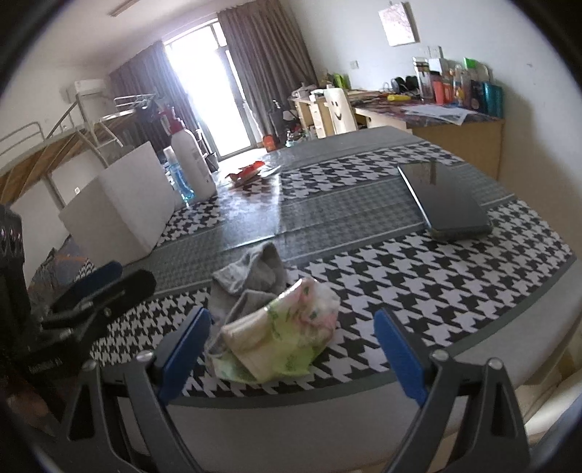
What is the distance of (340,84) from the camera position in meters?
1.968

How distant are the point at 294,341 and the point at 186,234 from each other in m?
0.274

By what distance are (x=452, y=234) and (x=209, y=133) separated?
4.059 metres

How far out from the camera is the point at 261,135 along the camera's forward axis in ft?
11.025

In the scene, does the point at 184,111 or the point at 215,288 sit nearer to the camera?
the point at 215,288

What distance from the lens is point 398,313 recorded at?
0.476 ft

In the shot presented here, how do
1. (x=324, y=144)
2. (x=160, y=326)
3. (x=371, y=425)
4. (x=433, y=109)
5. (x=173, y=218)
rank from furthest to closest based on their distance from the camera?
(x=433, y=109)
(x=324, y=144)
(x=173, y=218)
(x=160, y=326)
(x=371, y=425)

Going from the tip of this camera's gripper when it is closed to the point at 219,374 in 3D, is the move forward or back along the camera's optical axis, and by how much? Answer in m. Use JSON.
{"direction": "back", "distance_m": 0.022}

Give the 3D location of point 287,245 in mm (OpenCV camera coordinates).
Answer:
(-3, -3, 238)

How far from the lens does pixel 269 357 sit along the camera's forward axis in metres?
0.119

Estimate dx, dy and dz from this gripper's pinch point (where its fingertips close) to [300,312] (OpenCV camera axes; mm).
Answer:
(5, 5, 11)

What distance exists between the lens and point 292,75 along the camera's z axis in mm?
2830

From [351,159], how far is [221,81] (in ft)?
12.629

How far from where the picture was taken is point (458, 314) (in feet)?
0.409

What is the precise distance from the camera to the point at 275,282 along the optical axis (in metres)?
0.193

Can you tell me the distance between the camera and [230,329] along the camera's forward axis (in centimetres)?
12.5

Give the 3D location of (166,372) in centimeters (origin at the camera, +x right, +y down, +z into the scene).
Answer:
(-4.5, 4.5, 6.3)

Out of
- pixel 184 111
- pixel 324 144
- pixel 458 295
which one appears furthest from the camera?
pixel 184 111

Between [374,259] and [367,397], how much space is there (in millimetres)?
118

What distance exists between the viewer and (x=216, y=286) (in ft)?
0.701

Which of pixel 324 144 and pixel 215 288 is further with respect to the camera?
pixel 324 144

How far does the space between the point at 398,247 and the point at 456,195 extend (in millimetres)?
107

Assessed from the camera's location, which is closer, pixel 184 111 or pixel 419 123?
pixel 419 123

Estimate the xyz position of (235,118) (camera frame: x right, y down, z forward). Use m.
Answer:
(-0.954, -2.254, 3.307)

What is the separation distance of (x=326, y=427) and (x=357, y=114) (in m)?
1.150

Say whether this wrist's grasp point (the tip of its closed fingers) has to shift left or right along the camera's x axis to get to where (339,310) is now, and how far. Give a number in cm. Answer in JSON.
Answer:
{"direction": "right", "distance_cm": 3.6}

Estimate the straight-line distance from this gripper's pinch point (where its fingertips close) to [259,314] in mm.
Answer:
20
